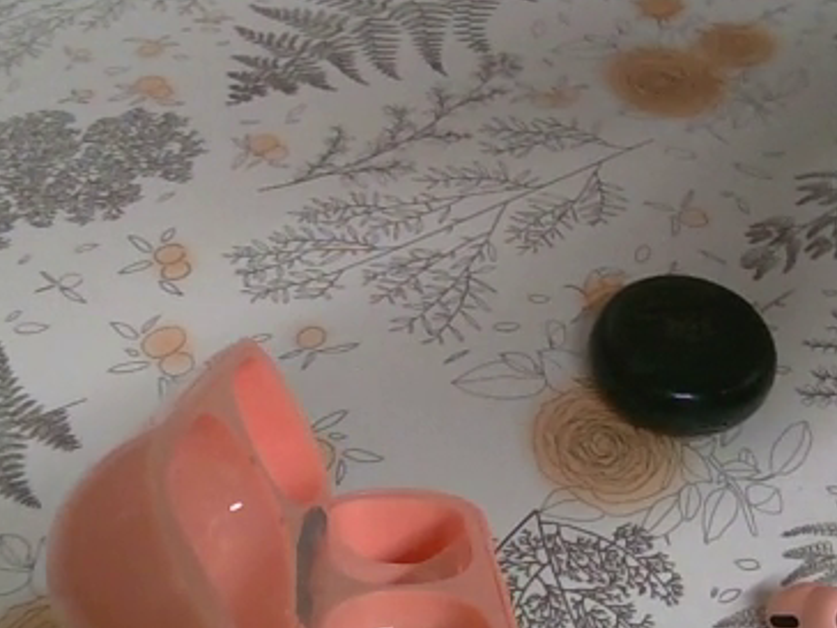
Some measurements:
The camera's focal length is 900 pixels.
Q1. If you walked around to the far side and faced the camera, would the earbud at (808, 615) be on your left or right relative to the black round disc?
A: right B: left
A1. B: left

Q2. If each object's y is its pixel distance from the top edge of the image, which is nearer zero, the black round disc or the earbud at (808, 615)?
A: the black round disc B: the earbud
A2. A: the black round disc

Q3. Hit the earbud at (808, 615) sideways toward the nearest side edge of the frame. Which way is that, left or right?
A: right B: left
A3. A: right

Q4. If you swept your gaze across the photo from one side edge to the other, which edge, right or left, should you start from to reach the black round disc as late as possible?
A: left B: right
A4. A: left

